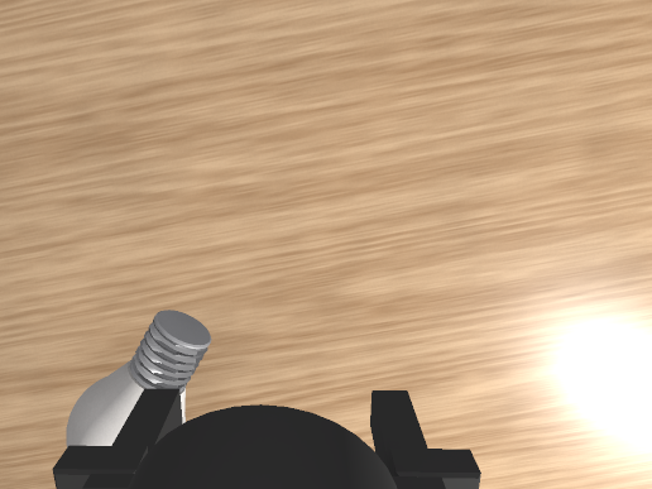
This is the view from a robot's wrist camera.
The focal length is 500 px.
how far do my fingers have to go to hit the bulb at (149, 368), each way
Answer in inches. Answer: left 2.0 inches, up 0.0 inches, forward 1.0 inches
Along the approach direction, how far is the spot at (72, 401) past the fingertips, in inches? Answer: 2.3 inches
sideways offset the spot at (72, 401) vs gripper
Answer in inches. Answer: left 4.1 inches
